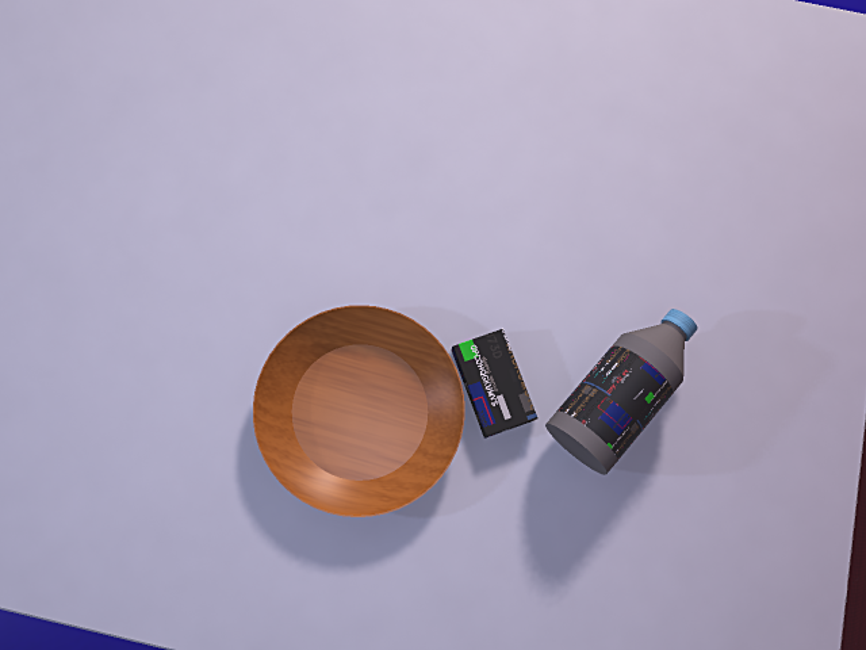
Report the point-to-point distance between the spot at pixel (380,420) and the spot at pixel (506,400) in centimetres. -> 11.9
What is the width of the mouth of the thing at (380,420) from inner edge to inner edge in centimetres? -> 19.1
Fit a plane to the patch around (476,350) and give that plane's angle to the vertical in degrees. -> 90
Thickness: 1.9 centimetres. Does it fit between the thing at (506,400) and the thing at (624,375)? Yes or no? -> no
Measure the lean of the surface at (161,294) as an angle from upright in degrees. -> 90
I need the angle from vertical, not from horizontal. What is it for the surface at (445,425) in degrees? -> 53
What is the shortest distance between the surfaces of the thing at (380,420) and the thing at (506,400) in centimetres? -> 0.8
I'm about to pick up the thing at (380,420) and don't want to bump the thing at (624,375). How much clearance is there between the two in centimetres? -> 7.3
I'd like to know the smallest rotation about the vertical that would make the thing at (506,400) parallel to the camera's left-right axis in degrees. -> 70
